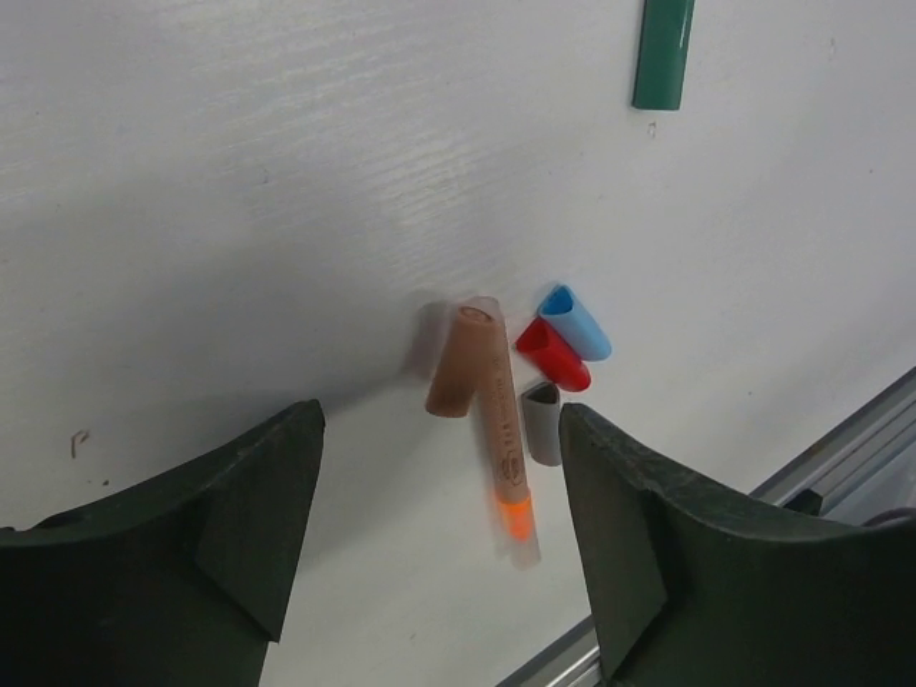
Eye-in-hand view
Input: Distance from the jaw tips to the blue cap at (561,308) along the approach axis?
(A) 0.039 m
(B) 0.024 m
(C) 0.015 m
(D) 0.063 m
Output: (A)
Input: Follow the gripper's pointing line: does it get within 0.02 m of the brown cap at (473,335)?
(A) No
(B) Yes
Output: (B)
Input: In gripper-forward terms, how far away is the brown cap at (473,335) from the tips (metres)?
Output: 0.024 m
Input: Determine how far the end effector tips are from the red cap at (538,344).
(A) 0.045 m
(B) 0.091 m
Output: (A)
Input: Is the blue cap at (561,308) rightward of where the gripper currently is?
(A) Yes
(B) No
Output: (A)
